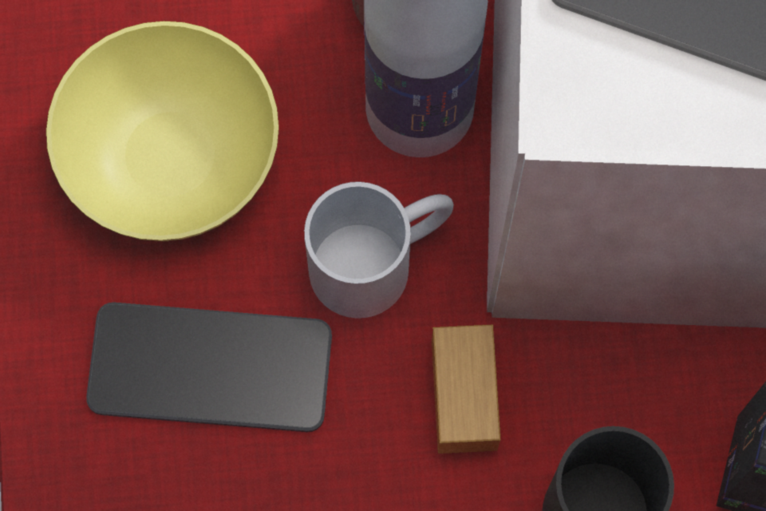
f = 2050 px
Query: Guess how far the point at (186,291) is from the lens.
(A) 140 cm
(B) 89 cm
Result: (A)
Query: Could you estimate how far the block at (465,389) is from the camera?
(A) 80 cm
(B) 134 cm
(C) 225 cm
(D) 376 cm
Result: (B)
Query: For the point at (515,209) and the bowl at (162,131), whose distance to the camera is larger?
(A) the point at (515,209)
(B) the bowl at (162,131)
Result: (B)
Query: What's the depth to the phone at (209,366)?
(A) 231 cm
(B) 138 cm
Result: (B)
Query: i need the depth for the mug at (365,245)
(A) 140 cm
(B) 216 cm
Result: (A)
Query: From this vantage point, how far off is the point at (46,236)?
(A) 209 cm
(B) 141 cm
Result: (B)
